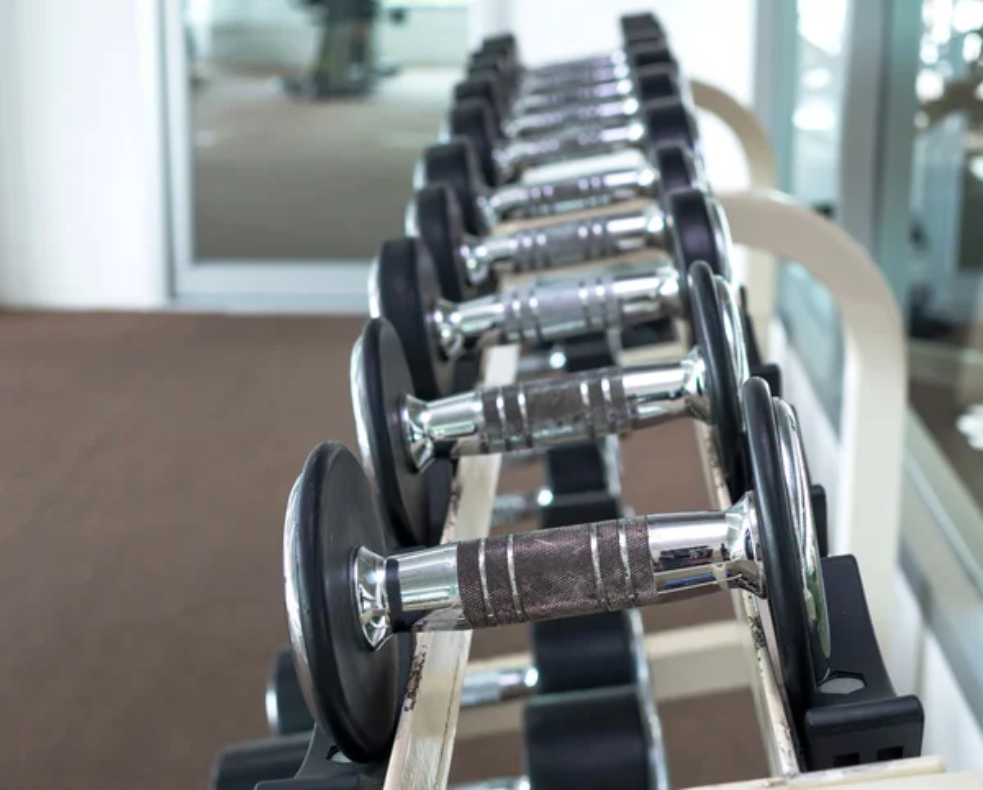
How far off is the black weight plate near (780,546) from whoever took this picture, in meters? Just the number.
0.771
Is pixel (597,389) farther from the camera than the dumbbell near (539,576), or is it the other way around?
pixel (597,389)
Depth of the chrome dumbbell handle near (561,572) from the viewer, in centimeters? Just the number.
82.7
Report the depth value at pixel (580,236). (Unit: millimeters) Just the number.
1200
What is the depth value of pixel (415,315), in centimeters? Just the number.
108.3
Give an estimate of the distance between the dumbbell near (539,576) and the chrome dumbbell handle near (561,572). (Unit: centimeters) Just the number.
0.9
